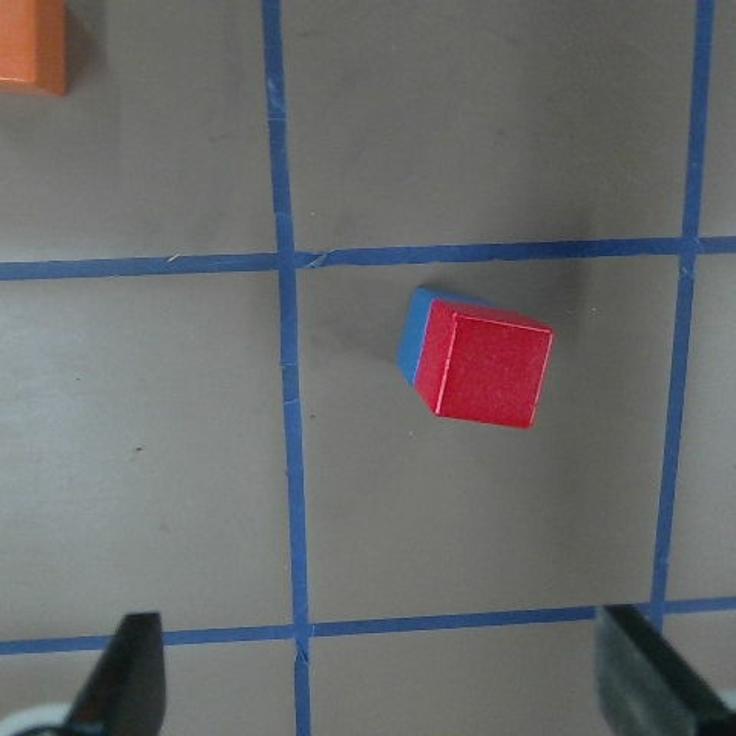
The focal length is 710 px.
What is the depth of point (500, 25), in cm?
38.4
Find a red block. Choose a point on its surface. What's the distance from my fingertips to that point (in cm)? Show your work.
Where the fingertips would meet: pixel (374, 624), depth ≈ 16.0 cm
Red block: pixel (483, 353), depth ≈ 32.6 cm
Forward = object depth - fingertip depth = 32.6 - 16.0 = 16.6 cm
Right of the fingertips ≈ 6.2 cm
Down from the fingertips ≈ -6.4 cm
Straight-line distance = √(forward² + right² + down²) = √(16.6² + 6.2² + (-6.4)²) = 18.8 cm
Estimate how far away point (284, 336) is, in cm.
41.7
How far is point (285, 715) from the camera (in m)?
0.48
